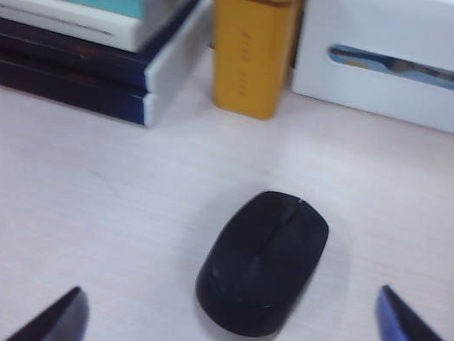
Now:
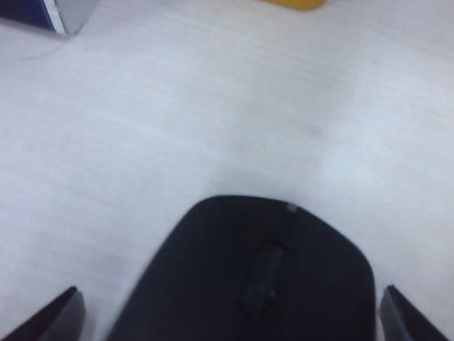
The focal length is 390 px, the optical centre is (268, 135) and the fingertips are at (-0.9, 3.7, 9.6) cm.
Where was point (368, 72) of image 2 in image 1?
[292, 147]
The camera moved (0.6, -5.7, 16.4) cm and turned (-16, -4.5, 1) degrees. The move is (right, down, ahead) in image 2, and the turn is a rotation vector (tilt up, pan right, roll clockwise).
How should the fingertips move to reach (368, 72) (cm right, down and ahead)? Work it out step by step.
Same point in image 1: (292, 147)
Lens distortion: small
With the camera's turn undone = (292, 147) rotated by (16, 4.5, -1) degrees = (324, 35)
Shift in x = 324 − 368 = -44 px
Pixels from centre = 324 − 268 = 56 px
Depth = (focal length × move right − pixels from centre × move ahead) ÷ shift = (390 × 0.6 − 56 × 16.4) ÷ (-44) = (234 − 918.4) ÷ (-44) = -684.4 ÷ (-44) = 15.6 cm
Right of the camera = (x − centre x) × depth ÷ focal length = (368 − 268) × 15.6 ÷ 390 = 4.0 cm
Down from the camera = (y − centre y) × depth ÷ focal length = (72 − 135) × 15.6 ÷ 390 = -2.5 cm
From the fingertips = (right, down, depth) − fingertips = (4.0, -2.5, 15.6) − (-0.9, 3.7, 9.6) = (4.9, -6.2, 6.0) cm
Between the fingers? no
